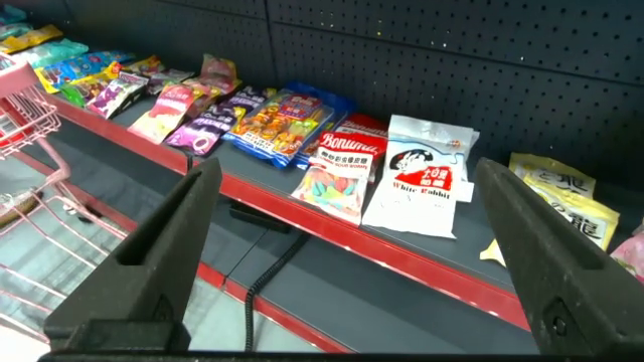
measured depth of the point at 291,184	59.5 centimetres.
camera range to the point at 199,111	76.3 centimetres.
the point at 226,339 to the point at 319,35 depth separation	23.9 centimetres.
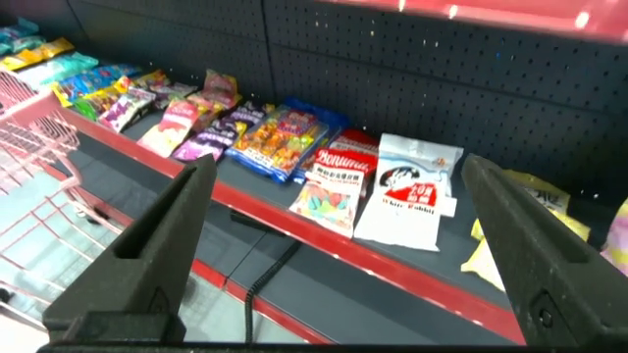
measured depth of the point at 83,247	118.1 centimetres.
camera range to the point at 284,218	61.2 centimetres.
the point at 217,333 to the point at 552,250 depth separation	88.6 centimetres.
